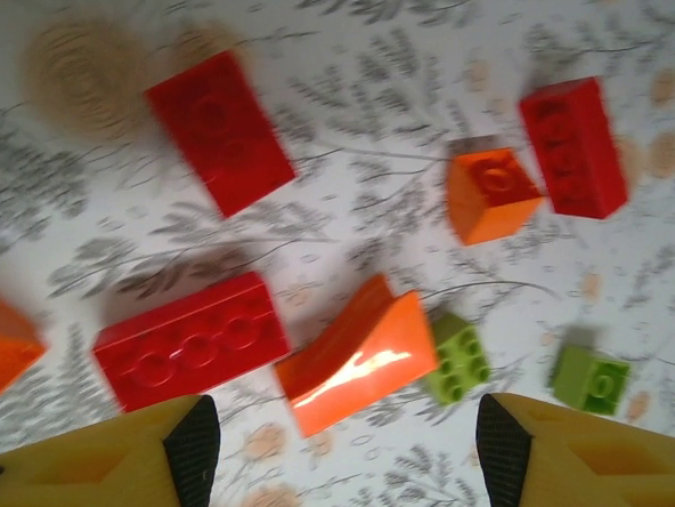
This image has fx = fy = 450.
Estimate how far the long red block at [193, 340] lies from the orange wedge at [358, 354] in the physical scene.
about 0.062 meters

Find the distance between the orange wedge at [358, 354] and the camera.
about 0.173 meters

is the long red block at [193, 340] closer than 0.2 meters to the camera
yes

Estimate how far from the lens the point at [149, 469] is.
about 0.064 meters

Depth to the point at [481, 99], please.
about 0.209 meters

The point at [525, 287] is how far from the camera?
about 0.240 meters

